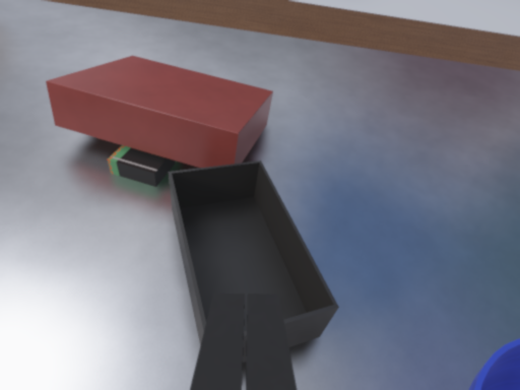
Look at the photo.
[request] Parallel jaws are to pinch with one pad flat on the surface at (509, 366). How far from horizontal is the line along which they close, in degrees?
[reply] 19
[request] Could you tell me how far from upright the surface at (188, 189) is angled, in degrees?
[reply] 0
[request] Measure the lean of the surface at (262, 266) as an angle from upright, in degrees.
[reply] 90
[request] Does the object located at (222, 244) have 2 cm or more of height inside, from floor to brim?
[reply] yes
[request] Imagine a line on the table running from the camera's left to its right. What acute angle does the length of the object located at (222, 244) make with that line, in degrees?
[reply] 71
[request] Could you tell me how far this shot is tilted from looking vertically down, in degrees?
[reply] 46
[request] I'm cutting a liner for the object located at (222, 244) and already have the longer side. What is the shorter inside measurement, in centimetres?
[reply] 7
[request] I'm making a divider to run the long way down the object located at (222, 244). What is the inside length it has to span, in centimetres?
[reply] 12
